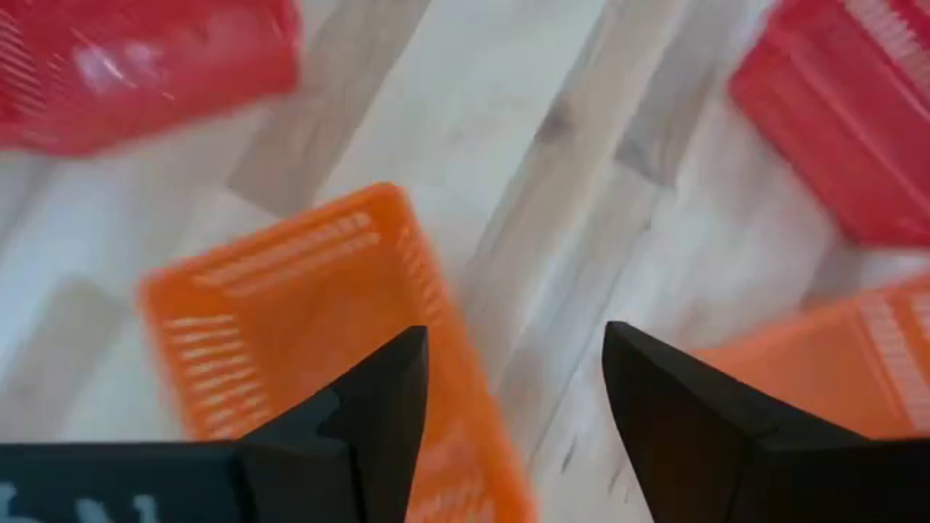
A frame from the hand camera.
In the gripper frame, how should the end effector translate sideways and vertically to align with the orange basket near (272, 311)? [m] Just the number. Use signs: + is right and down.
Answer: [-0.110, 0.051]
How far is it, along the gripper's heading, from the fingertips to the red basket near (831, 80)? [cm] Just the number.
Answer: 13.8
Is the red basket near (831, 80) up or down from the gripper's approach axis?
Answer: up
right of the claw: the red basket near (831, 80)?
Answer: Yes
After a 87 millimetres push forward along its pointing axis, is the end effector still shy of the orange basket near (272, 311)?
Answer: Yes
